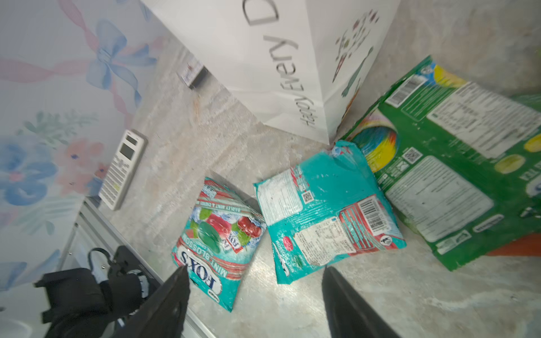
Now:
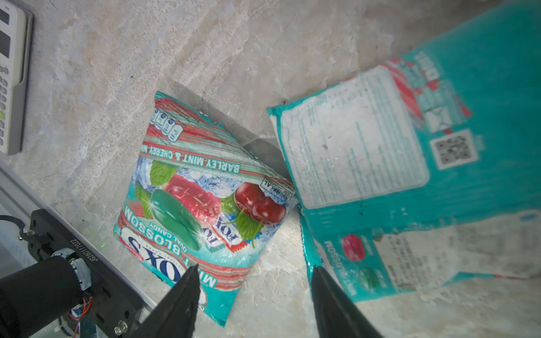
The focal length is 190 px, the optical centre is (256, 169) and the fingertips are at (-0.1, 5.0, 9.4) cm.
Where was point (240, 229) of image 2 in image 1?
[240, 239]
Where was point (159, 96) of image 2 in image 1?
[207, 179]
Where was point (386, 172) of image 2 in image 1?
[290, 206]
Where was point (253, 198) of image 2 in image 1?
[245, 223]
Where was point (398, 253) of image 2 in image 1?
[302, 241]
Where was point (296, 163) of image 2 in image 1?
[262, 206]
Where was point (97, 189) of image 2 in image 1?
[162, 229]
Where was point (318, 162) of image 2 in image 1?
[270, 205]
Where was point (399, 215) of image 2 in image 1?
[297, 223]
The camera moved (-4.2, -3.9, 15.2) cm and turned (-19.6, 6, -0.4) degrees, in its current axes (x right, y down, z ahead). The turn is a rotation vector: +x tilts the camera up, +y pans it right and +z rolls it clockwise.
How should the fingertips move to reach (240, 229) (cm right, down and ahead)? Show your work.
In image 1: (240, 239)
Lens distortion: small
Corrected for the turn = (240, 239) rotated by (19.6, -6, 0.4) degrees = (221, 171)
Parallax in y = 171 − 229 = -58 px
Pixels from centre = 171 − 169 = 2 px
Depth = (focal length × move down − pixels from centre × move ahead) / parallax = (190 × (-3.9) − 2 × 15.2) / (-58) = (-741 − 30.4) / (-58) = -771.4 / (-58) = 13.3 cm
Right of the camera ≈ -1.1 cm
Down from the camera ≈ 3.9 cm
Offset = (right, down, depth) − fingertips = (-1.1, 3.9, 13.3) − (-0.1, 5.0, 9.4) = (-1.0, -1.1, 3.9) cm
Would closing now pinch that exact spot? no
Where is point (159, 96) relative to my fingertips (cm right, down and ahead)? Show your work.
In image 1: (207, 179)
Lens distortion: small
Corrected for the turn = (207, 179) rotated by (19.6, -6, 0.4) degrees = (182, 111)
Parallax in x = 182 − 159 = 23 px
Pixels from centre = 182 − 256 = -74 px
Depth = (focal length × move right − pixels from centre × move ahead) / parallax = (190 × (-4.2) − (-74) × 15.2) / 23 = (-798 − (-1124.8)) / 23 = 326.8 / 23 = 14.2 cm
Right of the camera ≈ -7.2 cm
Down from the camera ≈ -5.1 cm
Offset = (right, down, depth) − fingertips = (-7.2, -5.1, 14.2) − (-0.1, 5.0, 9.4) = (-7.1, -10.1, 4.8) cm
Would closing now pinch that exact spot? no
